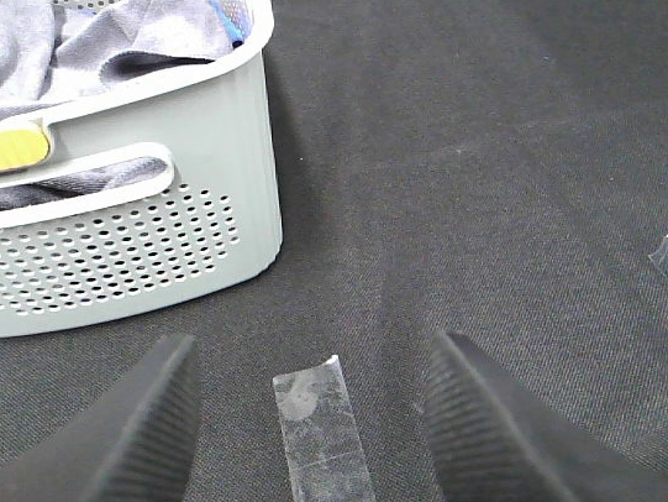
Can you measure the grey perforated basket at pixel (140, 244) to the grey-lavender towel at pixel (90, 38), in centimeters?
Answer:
21.3 cm
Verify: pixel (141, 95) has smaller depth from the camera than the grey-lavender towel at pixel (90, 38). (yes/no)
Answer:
Yes
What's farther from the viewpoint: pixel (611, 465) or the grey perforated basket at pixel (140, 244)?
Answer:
The grey perforated basket at pixel (140, 244)
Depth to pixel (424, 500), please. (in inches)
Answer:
13.7 in
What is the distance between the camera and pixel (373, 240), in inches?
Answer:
18.0 in
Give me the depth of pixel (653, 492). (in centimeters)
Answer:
7.0 cm
